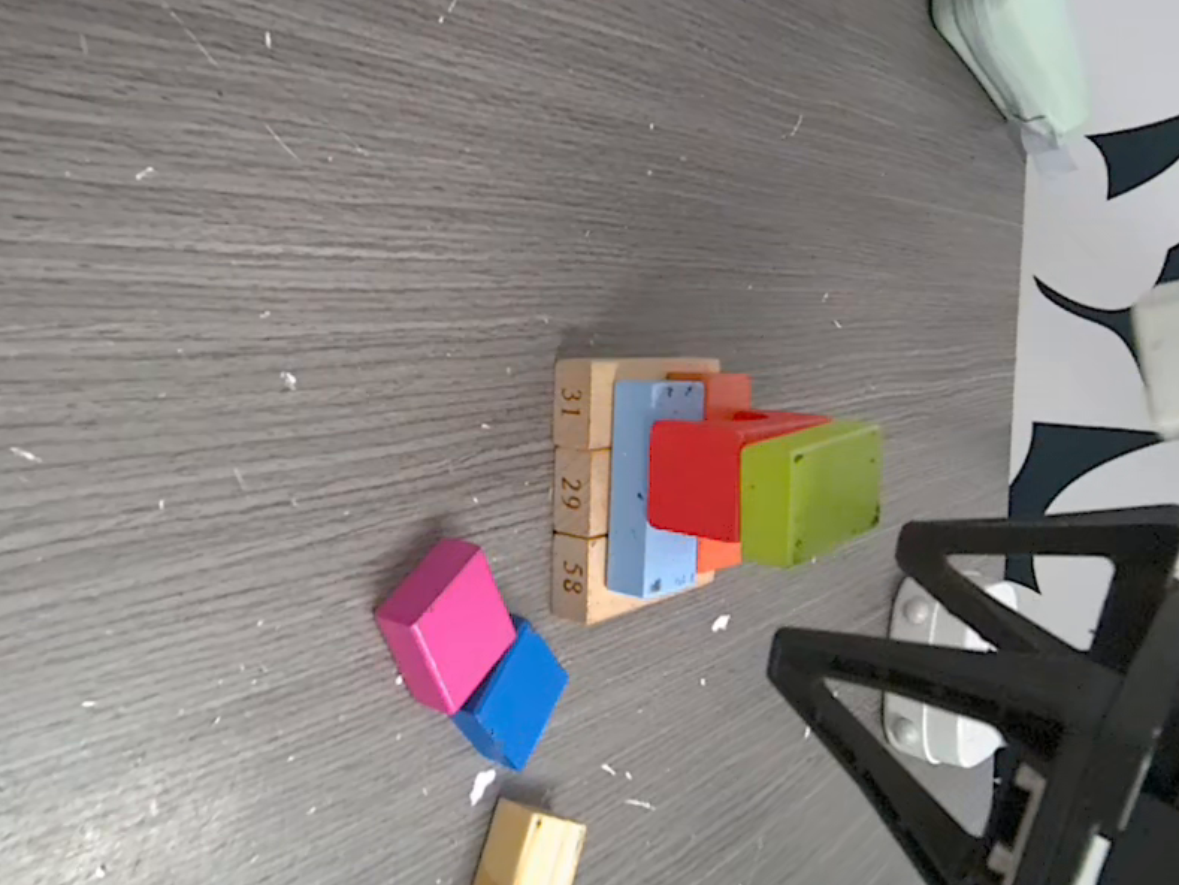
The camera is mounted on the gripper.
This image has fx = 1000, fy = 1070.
Q1. In the wrist camera image, does the dark blue block at pixel (520, 691) need to be moved right or left to be at the lime green block at pixel (810, 492)?
[a] right [b] left
A1. a

Q2. Given the location of the dark blue block at pixel (520, 691), what camera-frame translation (left/right, up/down, forward/back) would bring the red block at pixel (691, 449) to it?
[a] left by 49 millimeters, down by 63 millimeters, back by 8 millimeters [b] left by 49 millimeters, up by 63 millimeters, back by 8 millimeters [c] right by 49 millimeters, down by 63 millimeters, back by 8 millimeters [d] right by 49 millimeters, up by 63 millimeters, back by 8 millimeters
A2. a

Q3. which way does the lime green block at pixel (810, 492) move in the image to get to the dark blue block at pixel (520, 691), up or down?
[a] up [b] down
A3. b

